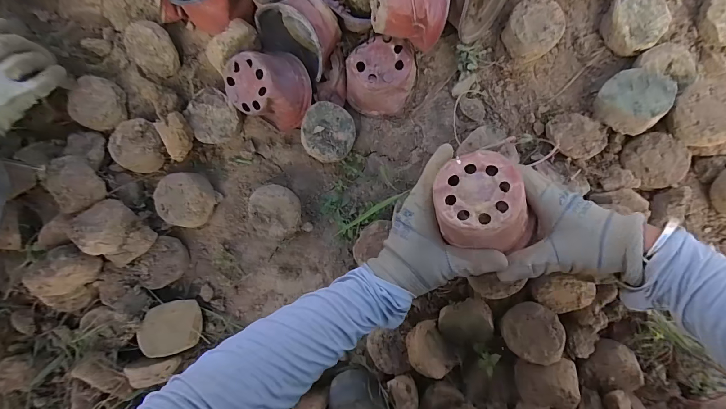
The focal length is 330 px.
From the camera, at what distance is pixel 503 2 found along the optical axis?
435 millimetres

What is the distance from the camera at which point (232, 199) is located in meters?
0.499

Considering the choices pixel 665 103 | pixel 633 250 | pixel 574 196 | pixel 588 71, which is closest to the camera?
pixel 633 250

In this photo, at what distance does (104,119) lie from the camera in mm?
470

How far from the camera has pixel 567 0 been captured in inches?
17.38

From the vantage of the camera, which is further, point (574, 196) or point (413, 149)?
point (413, 149)

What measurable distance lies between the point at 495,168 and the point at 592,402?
37.7cm

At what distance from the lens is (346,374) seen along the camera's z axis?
469 mm

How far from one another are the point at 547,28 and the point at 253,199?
1.407 feet

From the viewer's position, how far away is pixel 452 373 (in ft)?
1.521

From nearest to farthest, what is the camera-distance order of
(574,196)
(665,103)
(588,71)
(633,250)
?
(633,250), (574,196), (665,103), (588,71)

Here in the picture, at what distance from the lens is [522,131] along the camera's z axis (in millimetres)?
445

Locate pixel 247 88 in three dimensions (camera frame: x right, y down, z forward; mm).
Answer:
(-138, -138, 405)

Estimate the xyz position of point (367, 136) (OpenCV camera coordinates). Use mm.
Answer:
(7, -94, 466)

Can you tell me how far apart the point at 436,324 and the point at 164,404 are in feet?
1.034

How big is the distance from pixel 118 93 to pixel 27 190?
0.633ft

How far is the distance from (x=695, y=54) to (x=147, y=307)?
813 millimetres

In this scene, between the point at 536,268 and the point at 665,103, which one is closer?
the point at 536,268

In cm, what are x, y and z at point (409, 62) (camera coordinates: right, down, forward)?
(5.6, -16.9, 40.0)

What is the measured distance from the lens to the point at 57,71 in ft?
1.432

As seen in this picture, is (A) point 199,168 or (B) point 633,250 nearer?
(B) point 633,250

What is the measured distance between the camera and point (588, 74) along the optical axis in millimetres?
440

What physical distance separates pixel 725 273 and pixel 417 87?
1.173 feet
